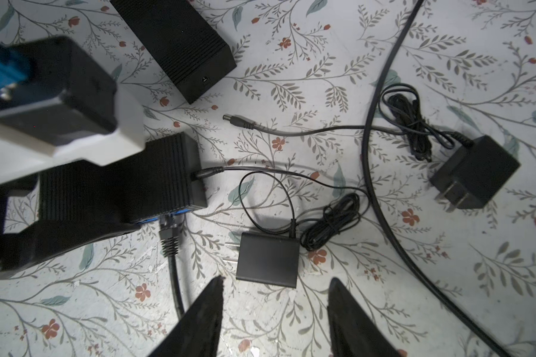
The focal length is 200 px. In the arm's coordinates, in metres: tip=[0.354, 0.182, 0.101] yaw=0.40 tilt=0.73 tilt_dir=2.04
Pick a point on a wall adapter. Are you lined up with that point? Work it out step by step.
Wall adapter: pixel (267, 260)
Spot straight below the gripper: (278, 265)
Gap right in the picture: about -0.009 m
Gap up in the picture: about 0.004 m
Picture right, in the arm's axes = (cos(yaw), sin(yaw)) = (cos(0.40), sin(0.40)) = (0.921, 0.389)
Picture up, in the arm's axes = (-sin(yaw), cos(yaw)) = (-0.389, 0.921)
Move = gap right * picture right + gap up * picture up = -0.009 * (0.921, 0.389) + 0.004 * (-0.389, 0.921) = (-0.010, 0.000) m
Target = tip + move = (0.354, 0.182) + (-0.010, 0.000) = (0.344, 0.182) m
Length of the move = sqrt((-0.010)^2 + 0.000^2) = 0.010 m
Lined up (within 0.02 m)? 0.010 < 0.02, so yes
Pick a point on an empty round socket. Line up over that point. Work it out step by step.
Empty round socket: pixel (204, 79)
Spot straight below the gripper: (278, 265)
Gap right in the picture: about -0.078 m
Gap up in the picture: about 0.171 m
Picture right, in the arm's axes = (cos(yaw), sin(yaw)) = (cos(0.40), sin(0.40)) = (0.921, 0.389)
Picture up, in the arm's axes = (-sin(yaw), cos(yaw)) = (-0.389, 0.921)
Move = gap right * picture right + gap up * picture up = -0.078 * (0.921, 0.389) + 0.171 * (-0.389, 0.921) = (-0.138, 0.127) m
Target = tip + move = (0.354, 0.182) + (-0.138, 0.127) = (0.216, 0.309) m
Length of the move = sqrt((-0.138)^2 + 0.127^2) = 0.188 m
Lined up before moving (within 0.02 m)? 0.188 >= 0.02, so no
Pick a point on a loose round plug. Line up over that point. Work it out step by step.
Loose round plug: pixel (238, 119)
Spot straight below the gripper: (278, 265)
Gap right in the picture: about -0.040 m
Gap up in the picture: about 0.128 m
Picture right, in the arm's axes = (cos(yaw), sin(yaw)) = (cos(0.40), sin(0.40)) = (0.921, 0.389)
Picture up, in the arm's axes = (-sin(yaw), cos(yaw)) = (-0.389, 0.921)
Move = gap right * picture right + gap up * picture up = -0.040 * (0.921, 0.389) + 0.128 * (-0.389, 0.921) = (-0.087, 0.102) m
Target = tip + move = (0.354, 0.182) + (-0.087, 0.102) = (0.267, 0.284) m
Length of the move = sqrt((-0.087)^2 + 0.102^2) = 0.134 m
Lined up before moving (within 0.02 m)? 0.134 >= 0.02, so no
